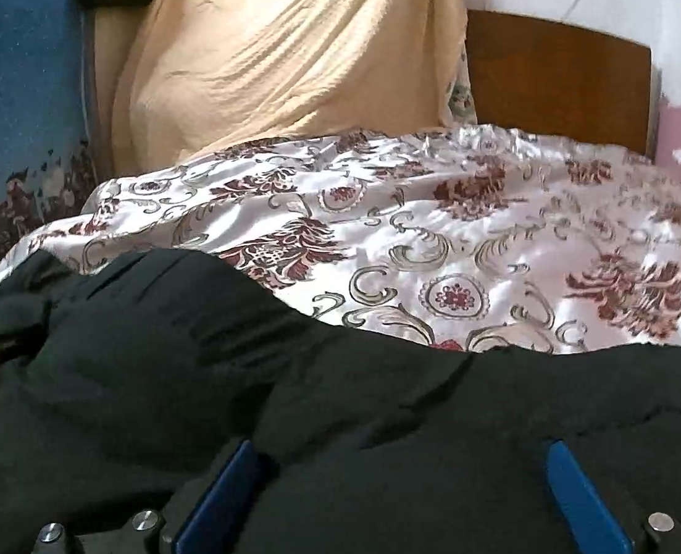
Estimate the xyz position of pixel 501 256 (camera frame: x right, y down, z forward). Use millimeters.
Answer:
(172, -26, 388)

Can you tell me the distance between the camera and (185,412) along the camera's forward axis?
0.12 metres

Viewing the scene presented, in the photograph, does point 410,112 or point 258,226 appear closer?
point 258,226

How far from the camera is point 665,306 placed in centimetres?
27.3

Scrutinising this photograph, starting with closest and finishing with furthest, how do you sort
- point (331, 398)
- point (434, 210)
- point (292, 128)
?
point (331, 398), point (434, 210), point (292, 128)

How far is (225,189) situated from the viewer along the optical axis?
610 millimetres

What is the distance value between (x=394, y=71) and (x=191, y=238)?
3.134ft

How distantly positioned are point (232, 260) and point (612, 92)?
4.613 feet

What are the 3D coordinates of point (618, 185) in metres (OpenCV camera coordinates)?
(0.543, -0.211, 0.609)

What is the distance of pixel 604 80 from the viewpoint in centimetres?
100.9

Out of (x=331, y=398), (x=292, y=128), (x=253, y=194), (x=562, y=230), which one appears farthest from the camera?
(x=292, y=128)

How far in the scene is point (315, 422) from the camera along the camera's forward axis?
12.5cm

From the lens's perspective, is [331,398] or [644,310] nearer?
[331,398]

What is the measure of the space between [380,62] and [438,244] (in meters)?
0.91

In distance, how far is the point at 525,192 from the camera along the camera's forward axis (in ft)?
1.81

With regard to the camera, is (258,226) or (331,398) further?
(258,226)

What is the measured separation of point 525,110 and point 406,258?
1.14 m

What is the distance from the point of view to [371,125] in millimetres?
1123

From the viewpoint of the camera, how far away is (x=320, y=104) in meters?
0.99

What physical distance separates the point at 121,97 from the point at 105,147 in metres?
0.19

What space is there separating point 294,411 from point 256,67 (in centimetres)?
116.4

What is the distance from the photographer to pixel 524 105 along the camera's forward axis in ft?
3.83

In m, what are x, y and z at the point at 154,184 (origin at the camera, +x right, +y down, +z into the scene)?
(-0.342, -0.178, 0.627)
